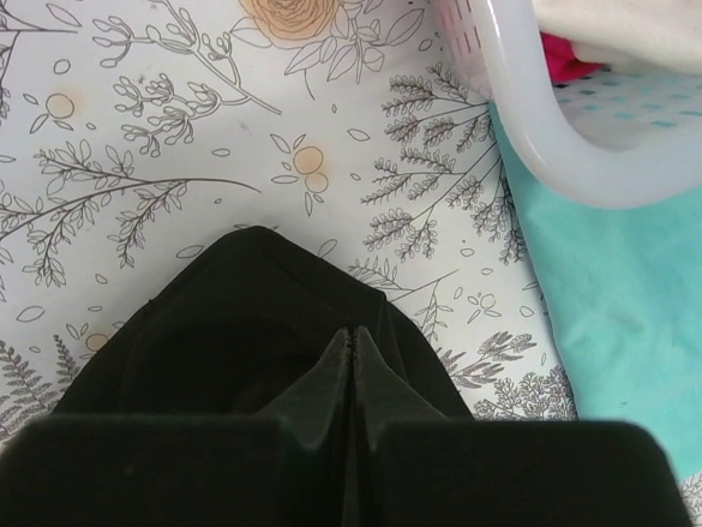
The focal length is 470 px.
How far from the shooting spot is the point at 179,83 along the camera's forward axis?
0.183 meters

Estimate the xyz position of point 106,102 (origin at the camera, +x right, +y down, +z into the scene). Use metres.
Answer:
(-0.092, -0.060, 0.179)

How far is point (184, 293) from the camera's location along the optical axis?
194 mm

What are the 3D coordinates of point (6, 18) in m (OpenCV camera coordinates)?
(-0.119, -0.085, 0.166)

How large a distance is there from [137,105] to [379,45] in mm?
99

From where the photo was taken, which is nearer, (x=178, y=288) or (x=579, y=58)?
(x=579, y=58)

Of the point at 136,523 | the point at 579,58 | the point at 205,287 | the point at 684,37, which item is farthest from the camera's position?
the point at 205,287

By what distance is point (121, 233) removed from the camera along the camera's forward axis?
190mm

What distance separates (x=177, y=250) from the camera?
197 millimetres

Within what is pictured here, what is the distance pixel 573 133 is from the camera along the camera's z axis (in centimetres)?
11.0

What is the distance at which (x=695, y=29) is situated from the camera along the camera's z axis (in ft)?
0.454

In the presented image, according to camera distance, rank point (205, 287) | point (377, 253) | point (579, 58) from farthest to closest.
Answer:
1. point (377, 253)
2. point (205, 287)
3. point (579, 58)

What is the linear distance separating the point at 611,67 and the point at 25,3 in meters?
0.210

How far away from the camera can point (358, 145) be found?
20.4 centimetres

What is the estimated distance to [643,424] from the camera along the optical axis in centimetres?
26.2

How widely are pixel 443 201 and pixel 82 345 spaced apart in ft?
0.555

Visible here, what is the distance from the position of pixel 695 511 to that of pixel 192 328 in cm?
36.0

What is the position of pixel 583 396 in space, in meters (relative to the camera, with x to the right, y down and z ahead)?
(0.127, 0.073, 0.252)

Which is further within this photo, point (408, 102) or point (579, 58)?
point (408, 102)

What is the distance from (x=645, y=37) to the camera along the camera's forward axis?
0.139 meters

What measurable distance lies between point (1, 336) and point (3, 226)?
0.147 feet
